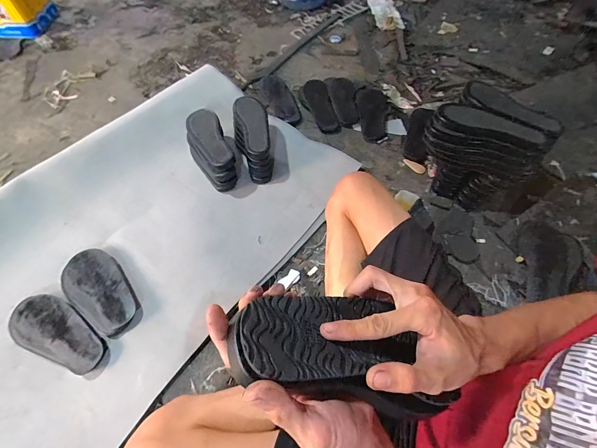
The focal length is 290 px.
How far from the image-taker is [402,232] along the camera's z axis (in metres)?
0.550

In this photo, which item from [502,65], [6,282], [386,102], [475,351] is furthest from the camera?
[502,65]

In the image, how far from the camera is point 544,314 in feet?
1.150

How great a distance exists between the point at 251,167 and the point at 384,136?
0.461 m

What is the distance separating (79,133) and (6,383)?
28.29 inches

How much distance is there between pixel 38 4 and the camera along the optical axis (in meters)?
1.142

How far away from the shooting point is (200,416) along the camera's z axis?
0.399 meters

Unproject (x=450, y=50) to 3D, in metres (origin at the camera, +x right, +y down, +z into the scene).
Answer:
(0.613, -0.698, 1.162)

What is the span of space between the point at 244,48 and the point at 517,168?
116.2 cm

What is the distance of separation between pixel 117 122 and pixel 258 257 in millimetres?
586

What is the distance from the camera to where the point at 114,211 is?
2.481 feet

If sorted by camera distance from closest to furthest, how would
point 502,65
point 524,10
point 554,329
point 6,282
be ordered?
point 554,329 < point 6,282 < point 502,65 < point 524,10

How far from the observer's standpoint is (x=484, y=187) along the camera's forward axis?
78.4 centimetres

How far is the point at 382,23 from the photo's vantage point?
1303 millimetres

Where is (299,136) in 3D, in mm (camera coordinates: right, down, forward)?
(5, -284, 937)

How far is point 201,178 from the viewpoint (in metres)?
0.833

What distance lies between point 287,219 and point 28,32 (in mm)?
1361

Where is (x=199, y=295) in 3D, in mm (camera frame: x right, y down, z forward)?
(-217, 158, 635)

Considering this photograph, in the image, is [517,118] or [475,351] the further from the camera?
[517,118]

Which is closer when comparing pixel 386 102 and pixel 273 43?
pixel 386 102

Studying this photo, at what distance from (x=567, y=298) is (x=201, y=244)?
2.222ft

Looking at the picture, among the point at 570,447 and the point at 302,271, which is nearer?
the point at 570,447

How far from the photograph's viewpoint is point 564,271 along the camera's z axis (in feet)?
2.315
